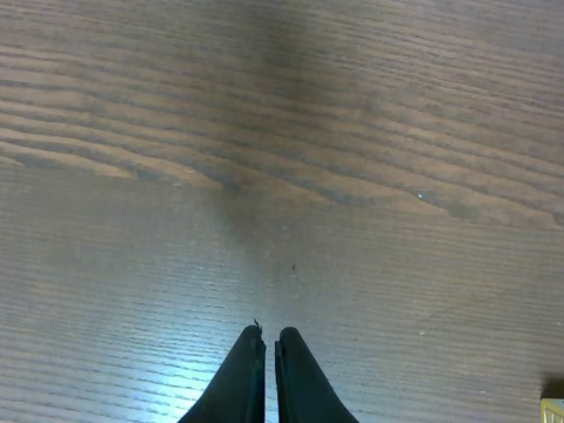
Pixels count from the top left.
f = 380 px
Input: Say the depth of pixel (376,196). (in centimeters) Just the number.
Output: 27.0
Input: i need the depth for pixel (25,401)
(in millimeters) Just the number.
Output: 236
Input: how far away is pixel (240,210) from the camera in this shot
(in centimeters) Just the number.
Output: 26.0
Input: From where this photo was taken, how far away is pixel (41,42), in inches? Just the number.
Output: 10.1
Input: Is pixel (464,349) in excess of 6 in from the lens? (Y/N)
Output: Y
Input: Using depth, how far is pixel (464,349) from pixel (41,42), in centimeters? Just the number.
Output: 36.3
